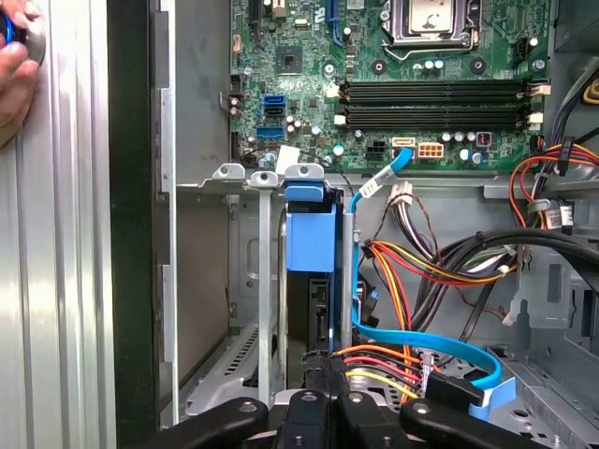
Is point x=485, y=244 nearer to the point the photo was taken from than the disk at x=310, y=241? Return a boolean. false
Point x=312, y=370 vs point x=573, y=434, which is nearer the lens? point x=312, y=370
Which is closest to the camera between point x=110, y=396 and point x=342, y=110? point x=342, y=110
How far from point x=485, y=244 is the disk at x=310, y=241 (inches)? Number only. 5.9
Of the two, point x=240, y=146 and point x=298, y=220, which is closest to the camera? point x=298, y=220
